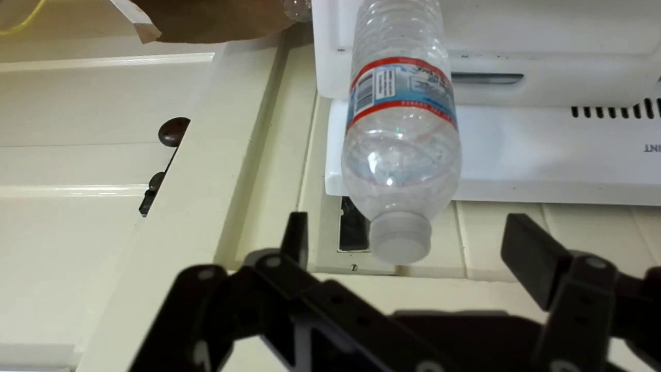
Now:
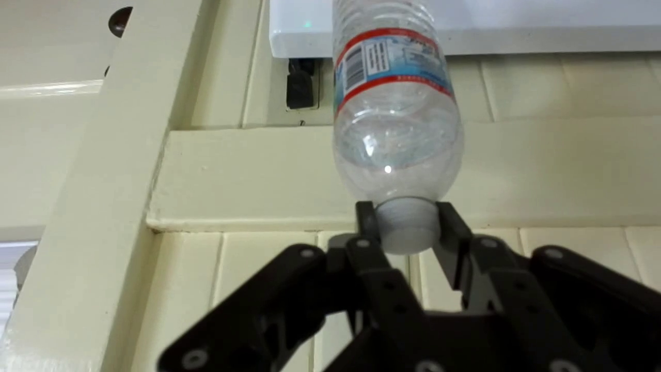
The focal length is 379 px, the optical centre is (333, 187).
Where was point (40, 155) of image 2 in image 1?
[73, 261]
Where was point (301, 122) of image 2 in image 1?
[354, 266]
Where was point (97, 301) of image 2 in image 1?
out of view
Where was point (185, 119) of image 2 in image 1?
[230, 253]
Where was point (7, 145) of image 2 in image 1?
[42, 248]
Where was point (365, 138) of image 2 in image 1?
moved
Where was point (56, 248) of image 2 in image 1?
out of view
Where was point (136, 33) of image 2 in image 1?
[188, 155]
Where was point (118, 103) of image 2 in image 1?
[164, 231]
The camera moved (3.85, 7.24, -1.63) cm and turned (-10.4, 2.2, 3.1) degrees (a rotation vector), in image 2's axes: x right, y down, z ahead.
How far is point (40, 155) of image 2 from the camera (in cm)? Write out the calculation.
Match in image 1: (73, 261)
Lens distortion: small
With the camera's turn undone = (73, 261) rotated by (10.4, -2.2, -3.1) degrees = (60, 207)
Parallax in y = 207 - 155 = 52 px
Pixels from centre = 207 - 187 = 20 px
Depth = (focal length · move down - pixels from centre · move ahead) / parallax = (379 · 7.24 - 20 · (-1.63)) / 52 = (2743.96 - (-32.6)) / 52 = 2776.56 / 52 = 53.4 cm
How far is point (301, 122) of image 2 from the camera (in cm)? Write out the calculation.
Match in image 1: (354, 266)
Lens distortion: small
With the camera's turn undone = (354, 266) rotated by (10.4, -2.2, -3.1) degrees = (341, 195)
Parallax in y = 195 - 122 = 73 px
Pixels from centre = 195 - 187 = 8 px
Depth = (focal length · move down - pixels from centre · move ahead) / parallax = (379 · 7.24 - 8 · (-1.63)) / 73 = (2743.96 - (-13.04)) / 73 = 2757 / 73 = 37.8 cm
